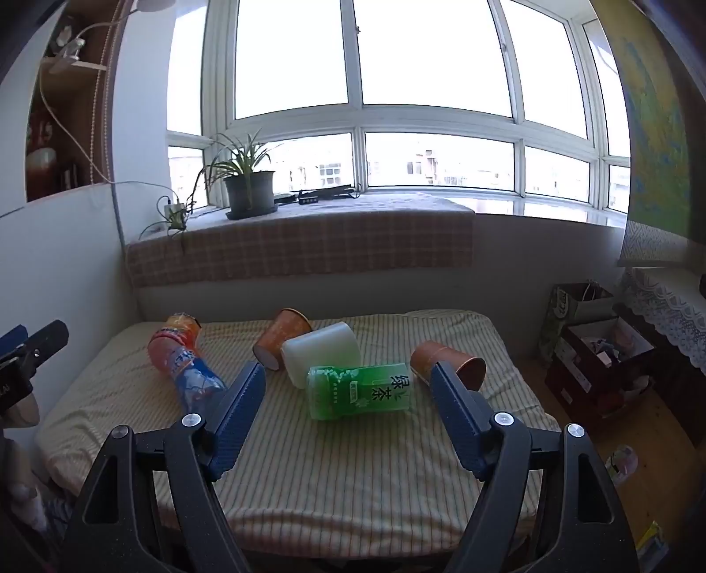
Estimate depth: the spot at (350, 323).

Roughly 20.5 inches.

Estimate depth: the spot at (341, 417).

Roughly 12.3 inches.

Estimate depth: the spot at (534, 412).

Roughly 10.5 inches.

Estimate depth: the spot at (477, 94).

Roughly 41.3 inches.

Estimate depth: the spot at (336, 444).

Roughly 10.8 inches.

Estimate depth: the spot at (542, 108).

Roughly 39.1 inches.

